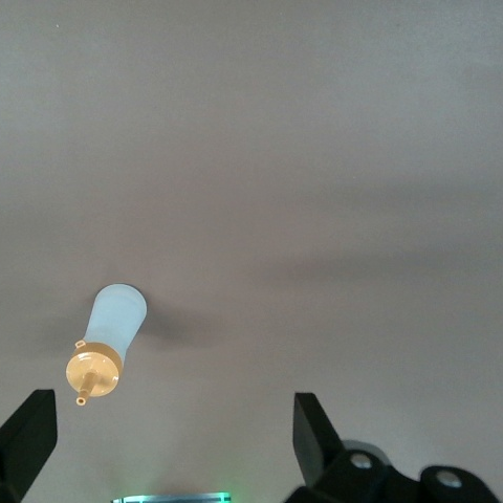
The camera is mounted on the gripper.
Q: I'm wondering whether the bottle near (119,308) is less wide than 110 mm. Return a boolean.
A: true
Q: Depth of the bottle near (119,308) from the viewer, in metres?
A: Maybe 0.489 m.
